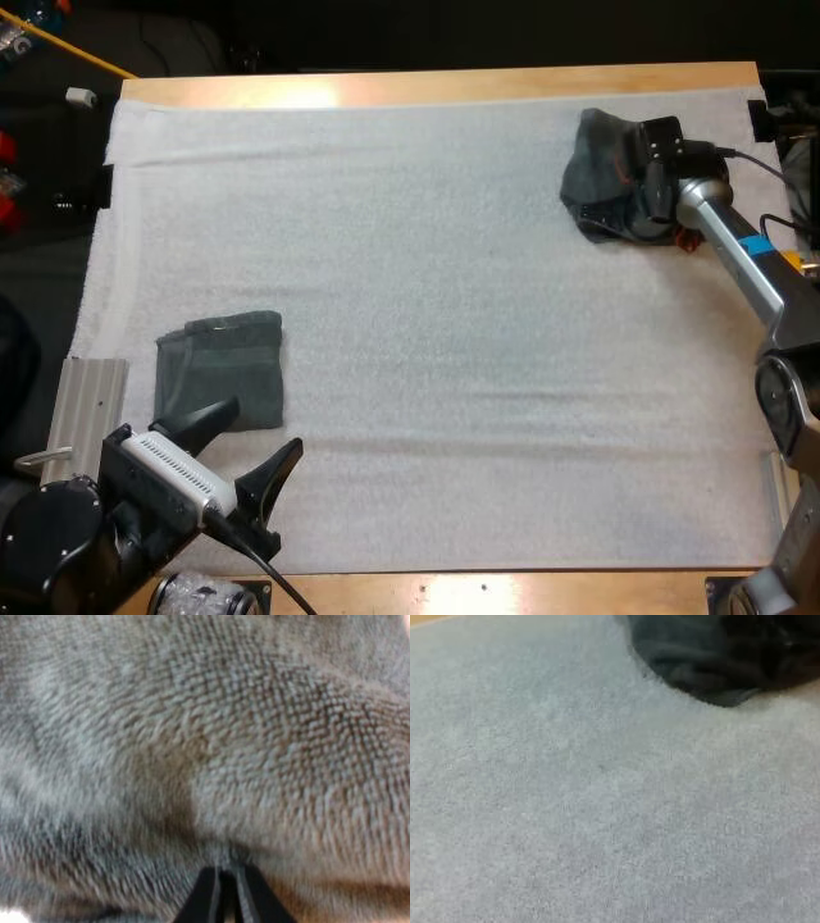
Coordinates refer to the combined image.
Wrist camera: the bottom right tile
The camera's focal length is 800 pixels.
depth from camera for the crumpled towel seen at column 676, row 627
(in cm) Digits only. 70
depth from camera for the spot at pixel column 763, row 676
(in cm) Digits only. 66
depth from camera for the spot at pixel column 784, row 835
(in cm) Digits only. 58
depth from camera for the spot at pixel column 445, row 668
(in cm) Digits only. 69
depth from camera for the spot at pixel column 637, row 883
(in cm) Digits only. 54
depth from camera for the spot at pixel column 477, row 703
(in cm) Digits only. 66
